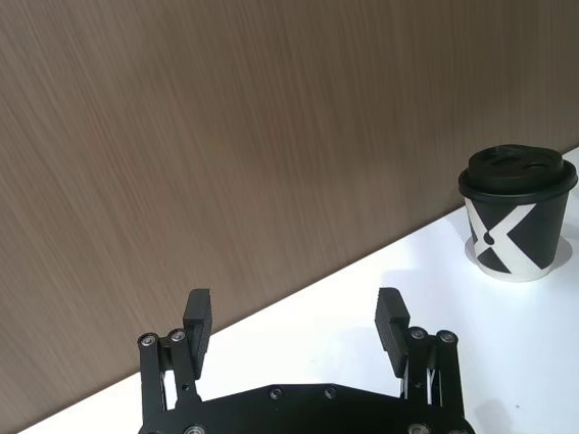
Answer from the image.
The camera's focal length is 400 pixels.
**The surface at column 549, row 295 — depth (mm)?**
347 mm

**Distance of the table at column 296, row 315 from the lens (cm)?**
40.8 cm

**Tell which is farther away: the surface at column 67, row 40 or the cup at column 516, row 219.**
The cup at column 516, row 219

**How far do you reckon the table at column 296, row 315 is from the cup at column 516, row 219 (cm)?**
21.8 cm

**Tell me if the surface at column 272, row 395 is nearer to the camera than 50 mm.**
No

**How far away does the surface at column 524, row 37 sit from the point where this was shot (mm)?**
495 mm

